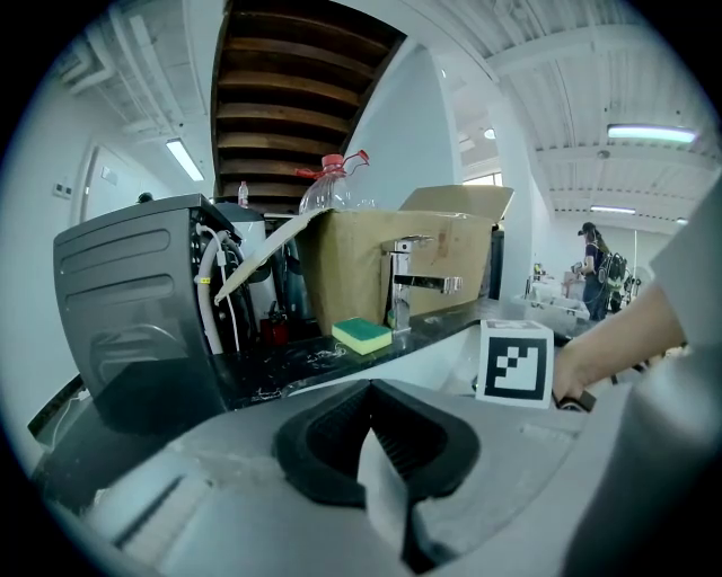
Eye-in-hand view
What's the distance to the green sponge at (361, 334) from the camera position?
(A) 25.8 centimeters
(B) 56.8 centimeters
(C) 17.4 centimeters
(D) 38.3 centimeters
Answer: (A) 25.8 centimeters
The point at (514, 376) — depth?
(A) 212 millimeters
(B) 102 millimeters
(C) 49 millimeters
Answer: (B) 102 millimeters
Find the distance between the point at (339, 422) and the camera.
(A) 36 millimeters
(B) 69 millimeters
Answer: (B) 69 millimeters
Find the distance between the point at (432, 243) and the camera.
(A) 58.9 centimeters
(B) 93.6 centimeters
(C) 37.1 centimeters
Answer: (C) 37.1 centimeters
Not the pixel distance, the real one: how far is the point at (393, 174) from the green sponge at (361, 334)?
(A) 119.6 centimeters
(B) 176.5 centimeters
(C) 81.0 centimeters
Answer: (A) 119.6 centimeters
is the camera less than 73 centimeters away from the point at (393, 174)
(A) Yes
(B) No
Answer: (B) No
